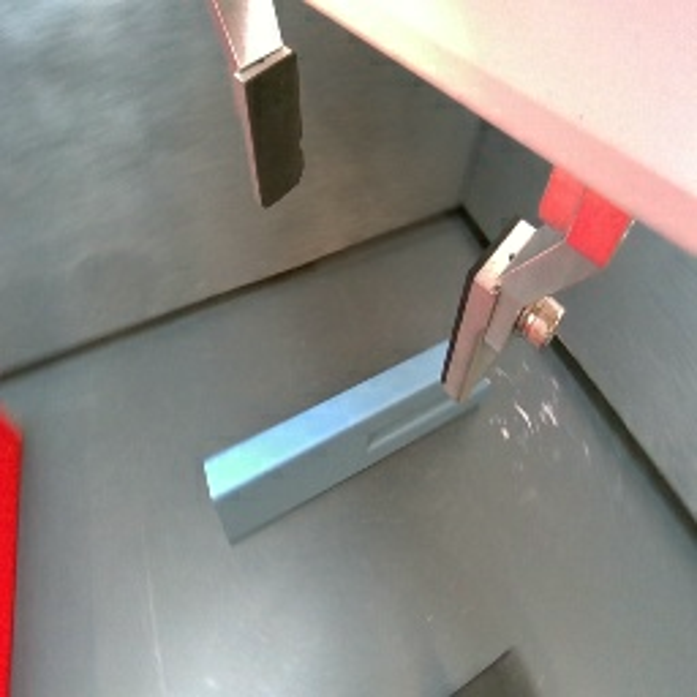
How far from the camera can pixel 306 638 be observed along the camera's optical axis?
0.619 ft

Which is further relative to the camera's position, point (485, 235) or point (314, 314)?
point (485, 235)

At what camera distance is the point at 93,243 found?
0.253 metres

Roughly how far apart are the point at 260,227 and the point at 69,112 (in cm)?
11.7

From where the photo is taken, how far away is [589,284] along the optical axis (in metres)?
0.253

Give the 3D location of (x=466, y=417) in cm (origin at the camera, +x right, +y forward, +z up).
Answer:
(7.3, 24.4, -3.0)

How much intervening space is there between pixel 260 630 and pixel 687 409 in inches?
8.88

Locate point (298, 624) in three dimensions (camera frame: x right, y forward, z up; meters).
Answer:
(-0.019, 0.191, -0.094)

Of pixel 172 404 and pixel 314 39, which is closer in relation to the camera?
pixel 172 404

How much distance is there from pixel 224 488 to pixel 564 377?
0.205 metres

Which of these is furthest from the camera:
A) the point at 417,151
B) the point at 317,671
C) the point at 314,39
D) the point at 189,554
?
the point at 417,151

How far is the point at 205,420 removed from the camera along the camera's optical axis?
241 mm

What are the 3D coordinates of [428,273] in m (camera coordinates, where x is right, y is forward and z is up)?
(0.062, 0.298, 0.039)

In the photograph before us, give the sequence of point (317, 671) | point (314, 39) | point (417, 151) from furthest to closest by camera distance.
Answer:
point (417, 151)
point (314, 39)
point (317, 671)

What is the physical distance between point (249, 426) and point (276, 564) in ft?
0.202

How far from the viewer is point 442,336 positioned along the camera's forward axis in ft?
0.893

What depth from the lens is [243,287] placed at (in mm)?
289

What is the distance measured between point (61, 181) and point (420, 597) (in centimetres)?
26.0

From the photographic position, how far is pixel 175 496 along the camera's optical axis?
0.720 ft

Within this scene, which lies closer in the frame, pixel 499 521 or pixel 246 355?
pixel 499 521

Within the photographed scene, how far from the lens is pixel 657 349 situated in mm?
226

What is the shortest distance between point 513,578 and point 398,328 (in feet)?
0.414

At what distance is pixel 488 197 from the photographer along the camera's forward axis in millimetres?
307
